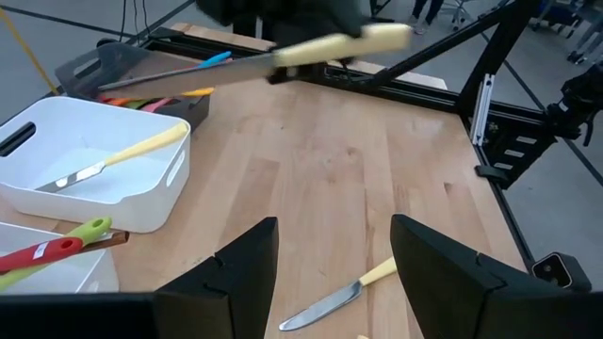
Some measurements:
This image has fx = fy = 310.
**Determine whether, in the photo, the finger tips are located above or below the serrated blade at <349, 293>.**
The finger tips appear above the serrated blade at <349, 293> in the photo.

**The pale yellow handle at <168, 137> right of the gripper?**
No

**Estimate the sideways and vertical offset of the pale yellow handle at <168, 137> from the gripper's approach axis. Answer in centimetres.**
The alignment correction needed for the pale yellow handle at <168, 137> in the end effector's frame is 18.1 centimetres to the left and 3.3 centimetres down.

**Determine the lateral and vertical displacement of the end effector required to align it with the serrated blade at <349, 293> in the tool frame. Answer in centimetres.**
In the gripper frame, pointing the fingers straight at the serrated blade at <349, 293> calls for a shift of 4.0 centimetres to the right and 19.0 centimetres down.

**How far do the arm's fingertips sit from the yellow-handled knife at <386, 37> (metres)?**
Distance is 0.165 metres.

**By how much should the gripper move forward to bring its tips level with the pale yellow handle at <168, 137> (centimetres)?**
Estimated 27.6 centimetres.

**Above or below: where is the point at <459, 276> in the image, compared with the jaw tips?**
The point at <459, 276> appears below the jaw tips in the image.

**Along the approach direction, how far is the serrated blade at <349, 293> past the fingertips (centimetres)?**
About 18.1 centimetres, forward only.

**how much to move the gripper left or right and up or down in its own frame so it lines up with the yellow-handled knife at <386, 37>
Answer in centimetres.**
It's 4.9 centimetres to the right and 7.2 centimetres up in the gripper's frame.

